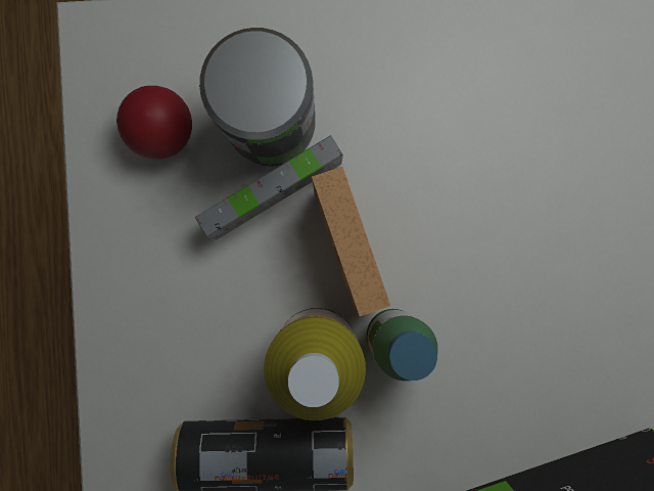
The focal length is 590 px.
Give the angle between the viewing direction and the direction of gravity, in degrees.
2
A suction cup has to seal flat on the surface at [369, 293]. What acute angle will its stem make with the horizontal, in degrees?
90
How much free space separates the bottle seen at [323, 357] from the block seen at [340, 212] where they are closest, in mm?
11
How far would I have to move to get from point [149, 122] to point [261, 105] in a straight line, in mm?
103
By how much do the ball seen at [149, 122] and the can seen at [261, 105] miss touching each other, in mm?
23
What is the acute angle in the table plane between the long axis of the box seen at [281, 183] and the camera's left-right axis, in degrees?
31
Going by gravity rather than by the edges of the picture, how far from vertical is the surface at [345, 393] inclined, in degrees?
37
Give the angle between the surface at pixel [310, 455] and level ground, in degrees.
15
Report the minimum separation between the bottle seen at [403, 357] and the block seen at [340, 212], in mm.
10
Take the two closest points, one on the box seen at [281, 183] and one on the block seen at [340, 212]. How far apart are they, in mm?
8
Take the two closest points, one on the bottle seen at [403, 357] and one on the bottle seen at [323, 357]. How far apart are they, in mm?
8
